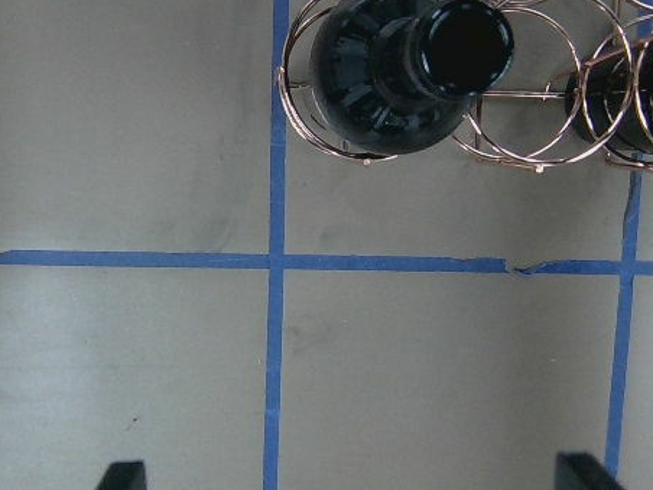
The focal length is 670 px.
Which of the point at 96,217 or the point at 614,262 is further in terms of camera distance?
the point at 614,262

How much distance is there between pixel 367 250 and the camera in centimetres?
45.0

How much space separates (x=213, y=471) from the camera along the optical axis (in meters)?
0.462

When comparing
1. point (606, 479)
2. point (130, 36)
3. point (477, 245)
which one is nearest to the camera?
point (606, 479)

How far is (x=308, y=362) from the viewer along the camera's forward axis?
457 mm

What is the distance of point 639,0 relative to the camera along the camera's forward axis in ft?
1.453

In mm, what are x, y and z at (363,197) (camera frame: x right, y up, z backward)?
(24, 32, -444)

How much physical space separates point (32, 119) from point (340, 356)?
0.254 metres

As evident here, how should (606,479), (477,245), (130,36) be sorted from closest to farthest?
(606,479), (130,36), (477,245)

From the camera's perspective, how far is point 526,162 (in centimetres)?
35.6

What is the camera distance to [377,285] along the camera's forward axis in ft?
1.488

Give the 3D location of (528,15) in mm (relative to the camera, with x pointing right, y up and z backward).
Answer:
(130, 148, -436)

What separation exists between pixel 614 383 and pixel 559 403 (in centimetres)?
4.1

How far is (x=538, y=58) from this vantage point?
1.440 ft

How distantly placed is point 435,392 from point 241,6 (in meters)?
0.287

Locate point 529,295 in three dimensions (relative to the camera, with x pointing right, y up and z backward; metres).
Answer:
(0.137, -0.034, -0.463)

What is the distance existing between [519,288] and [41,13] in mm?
359

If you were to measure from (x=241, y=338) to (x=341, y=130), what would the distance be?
0.210 metres

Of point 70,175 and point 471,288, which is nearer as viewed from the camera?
point 70,175

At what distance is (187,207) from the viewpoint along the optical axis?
1.429 ft

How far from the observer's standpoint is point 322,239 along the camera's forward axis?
446 millimetres

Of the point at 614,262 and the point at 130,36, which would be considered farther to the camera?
the point at 614,262

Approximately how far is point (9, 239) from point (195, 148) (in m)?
0.135
